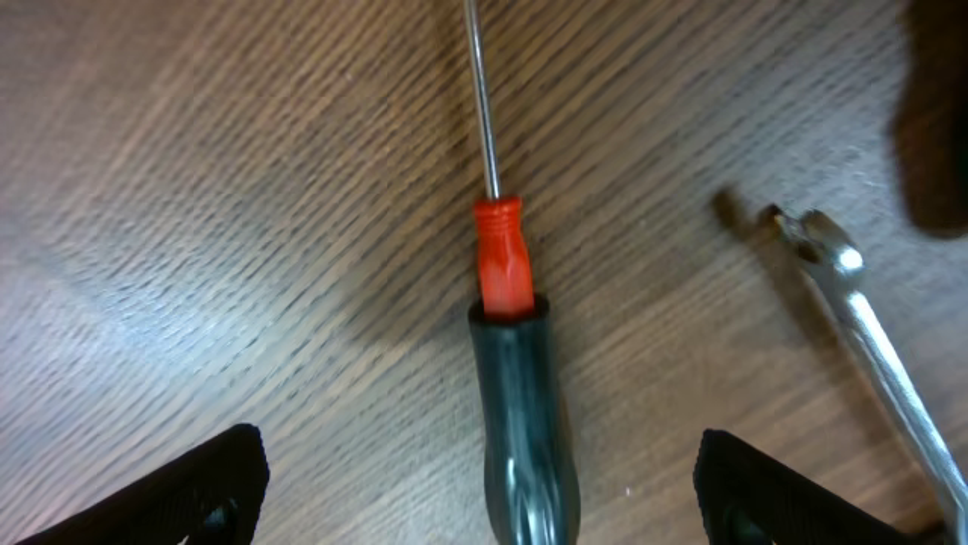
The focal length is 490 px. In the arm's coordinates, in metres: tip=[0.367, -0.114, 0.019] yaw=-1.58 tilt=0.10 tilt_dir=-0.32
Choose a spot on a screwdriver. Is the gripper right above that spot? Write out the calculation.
Screwdriver: at (515, 364)
Going straight down, the gripper lands at: (476, 401)
Error right in the image ≈ 0.008 m
Error up in the image ≈ 0.011 m
Image right, in the arm's axes = (cos(yaw), sin(yaw)) = (cos(-1.58), sin(-1.58)) = (-0.009, -1.000)
Image up, in the arm's axes = (-sin(yaw), cos(yaw)) = (1.000, -0.009)
Move = error right × image right + error up × image up = 0.008 × (-0.009, -1.000) + 0.011 × (1.000, -0.009) = (0.011, -0.008) m
Goal = tip + move = (0.367, -0.114) + (0.011, -0.008) = (0.378, -0.122) m
Distance to move = √(0.011² + (-0.008)²) = 0.014 m
Lined up (within 0.02 m)? 0.014 < 0.02, so yes
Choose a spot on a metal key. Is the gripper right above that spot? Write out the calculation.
Metal key: at (862, 348)
Going straight down, the gripper lands at: (476, 401)
Error right in the image ≈ 0.089 m
Error up in the image ≈ 0.010 m
Image right, in the arm's axes = (cos(yaw), sin(yaw)) = (cos(-1.58), sin(-1.58)) = (-0.009, -1.000)
Image up, in the arm's axes = (-sin(yaw), cos(yaw)) = (1.000, -0.009)
Move = error right × image right + error up × image up = 0.089 × (-0.009, -1.000) + 0.010 × (1.000, -0.009) = (0.009, -0.089) m
Goal = tip + move = (0.367, -0.114) + (0.009, -0.089) = (0.376, -0.203) m
Distance to move = √(0.009² + (-0.089)²) = 0.089 m
Lined up (within 0.02 m)? 0.089 ≥ 0.02, so no
